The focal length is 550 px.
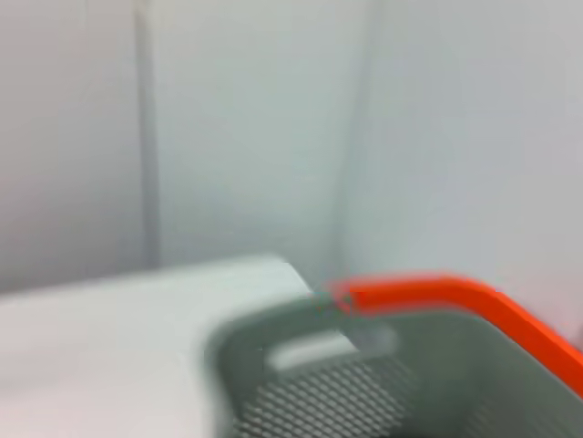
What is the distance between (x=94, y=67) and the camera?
0.66 meters

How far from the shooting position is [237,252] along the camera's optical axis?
887 millimetres

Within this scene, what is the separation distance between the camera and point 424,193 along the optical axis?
0.71m

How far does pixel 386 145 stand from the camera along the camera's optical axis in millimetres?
782

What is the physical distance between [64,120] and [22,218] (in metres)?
0.14

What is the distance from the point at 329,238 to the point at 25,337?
0.53 metres

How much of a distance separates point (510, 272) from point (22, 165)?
1.899 feet

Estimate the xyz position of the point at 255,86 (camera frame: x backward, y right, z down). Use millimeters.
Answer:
(-740, -56, -182)

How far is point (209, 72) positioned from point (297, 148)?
177 mm

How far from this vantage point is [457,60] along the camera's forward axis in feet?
2.08

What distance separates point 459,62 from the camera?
0.63 meters

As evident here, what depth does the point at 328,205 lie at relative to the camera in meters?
0.92

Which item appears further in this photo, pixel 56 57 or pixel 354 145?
pixel 354 145

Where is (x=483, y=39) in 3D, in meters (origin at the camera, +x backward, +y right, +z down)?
(-0.596, 0.199, -0.195)

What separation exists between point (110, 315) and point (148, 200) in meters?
0.22

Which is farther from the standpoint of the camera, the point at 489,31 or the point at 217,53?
the point at 217,53

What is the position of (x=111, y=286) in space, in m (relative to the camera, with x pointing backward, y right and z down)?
(-0.645, -0.216, 0.074)

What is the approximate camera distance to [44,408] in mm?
496

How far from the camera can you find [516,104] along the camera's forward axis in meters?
0.55

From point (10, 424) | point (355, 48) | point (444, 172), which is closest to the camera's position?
point (10, 424)

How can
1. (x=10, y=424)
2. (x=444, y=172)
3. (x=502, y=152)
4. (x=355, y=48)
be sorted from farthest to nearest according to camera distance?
(x=355, y=48)
(x=444, y=172)
(x=502, y=152)
(x=10, y=424)

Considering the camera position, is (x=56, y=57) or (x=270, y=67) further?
(x=270, y=67)

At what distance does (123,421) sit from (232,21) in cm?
47.3
